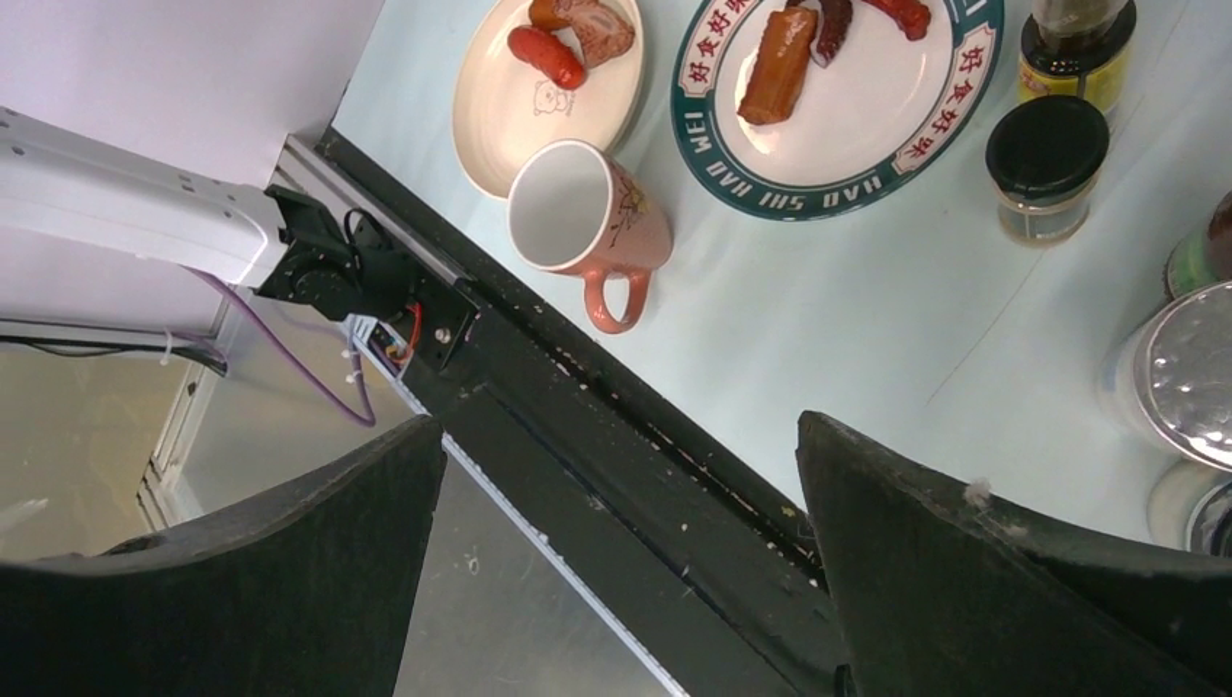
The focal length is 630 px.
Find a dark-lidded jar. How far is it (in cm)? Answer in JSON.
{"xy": [1097, 50], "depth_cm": 23.3}
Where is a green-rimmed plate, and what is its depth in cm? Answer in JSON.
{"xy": [807, 167], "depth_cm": 39.6}
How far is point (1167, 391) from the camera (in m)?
0.185
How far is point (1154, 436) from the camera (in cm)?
20.6
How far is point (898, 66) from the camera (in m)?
0.370
